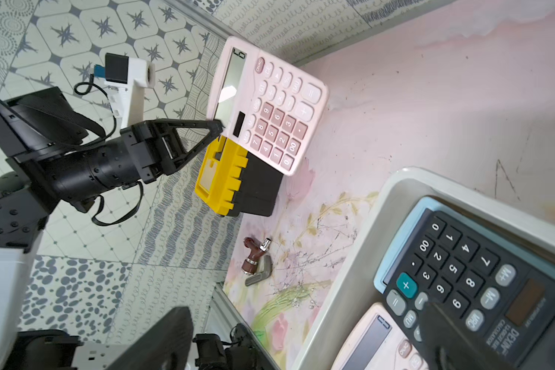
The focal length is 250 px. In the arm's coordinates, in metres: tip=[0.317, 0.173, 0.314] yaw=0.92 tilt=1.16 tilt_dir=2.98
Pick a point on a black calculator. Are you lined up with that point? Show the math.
Black calculator: pixel (553, 335)
Where the gripper would land if lowered vertically: (473, 318)
Error right in the picture ~ 0.048 m
Error up in the picture ~ -0.009 m
Picture right, in the arm's axes = (cos(yaw), sin(yaw)) = (cos(0.92), sin(0.92)) = (0.606, 0.796)
Picture up, in the arm's axes = (-sin(yaw), cos(yaw)) = (-0.796, 0.606)
Move = error right * picture right + error up * picture up = 0.048 * (0.606, 0.796) + (-0.009) * (-0.796, 0.606) = (0.036, 0.033) m
New position = tip + move = (0.317, 0.173) + (0.036, 0.033) = (0.353, 0.206) m
Distance to move = sqrt(0.036**2 + 0.033**2) = 0.049 m
Lined up (within 0.02 m)? 0.049 >= 0.02, so no
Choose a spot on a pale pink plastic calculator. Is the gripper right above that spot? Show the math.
Pale pink plastic calculator: pixel (268, 100)
Where the gripper would land if lowered vertically: (473, 318)
Error right in the picture ~ -0.128 m
Error up in the picture ~ 0.226 m
Picture right, in the arm's axes = (cos(yaw), sin(yaw)) = (cos(0.92), sin(0.92)) = (0.606, 0.796)
Picture up, in the arm's axes = (-sin(yaw), cos(yaw)) = (-0.796, 0.606)
Move = error right * picture right + error up * picture up = -0.128 * (0.606, 0.796) + 0.226 * (-0.796, 0.606) = (-0.257, 0.035) m
New position = tip + move = (0.317, 0.173) + (-0.257, 0.035) = (0.060, 0.208) m
Distance to move = sqrt((-0.257)**2 + 0.035**2) = 0.259 m
Lined up (within 0.02 m)? 0.259 >= 0.02, so no
